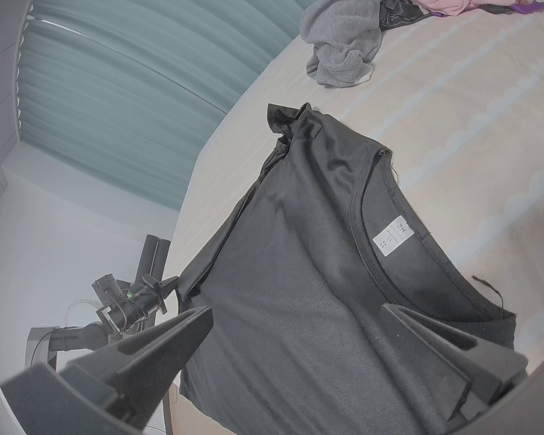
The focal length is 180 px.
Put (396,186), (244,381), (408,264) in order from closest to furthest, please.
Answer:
(408,264) → (396,186) → (244,381)

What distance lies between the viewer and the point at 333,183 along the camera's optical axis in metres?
0.200

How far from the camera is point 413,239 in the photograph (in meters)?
0.120

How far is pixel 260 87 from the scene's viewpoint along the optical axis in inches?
29.60

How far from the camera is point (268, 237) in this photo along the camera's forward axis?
0.855ft

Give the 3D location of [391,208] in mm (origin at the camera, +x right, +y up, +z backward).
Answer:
(104, 8, -143)

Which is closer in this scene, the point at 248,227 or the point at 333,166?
the point at 333,166

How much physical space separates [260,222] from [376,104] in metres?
0.236

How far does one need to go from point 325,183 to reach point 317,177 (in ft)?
0.053

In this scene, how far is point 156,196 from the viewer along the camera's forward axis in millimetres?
2265

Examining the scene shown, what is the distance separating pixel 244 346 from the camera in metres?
0.225

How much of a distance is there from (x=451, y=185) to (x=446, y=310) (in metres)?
0.096

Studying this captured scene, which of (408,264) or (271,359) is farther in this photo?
(271,359)

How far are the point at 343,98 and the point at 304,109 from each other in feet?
0.228

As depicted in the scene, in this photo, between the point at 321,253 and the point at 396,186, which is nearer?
the point at 396,186

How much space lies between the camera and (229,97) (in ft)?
4.432

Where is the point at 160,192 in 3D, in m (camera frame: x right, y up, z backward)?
(-1.438, 0.322, -2.205)

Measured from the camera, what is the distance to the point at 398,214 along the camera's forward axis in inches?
5.33

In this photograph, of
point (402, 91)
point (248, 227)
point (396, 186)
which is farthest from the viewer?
point (248, 227)

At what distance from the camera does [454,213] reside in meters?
0.099

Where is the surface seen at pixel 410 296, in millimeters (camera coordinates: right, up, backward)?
(99, -58, -106)

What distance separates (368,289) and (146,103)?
1948mm

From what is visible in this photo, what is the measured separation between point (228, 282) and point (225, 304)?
38 millimetres
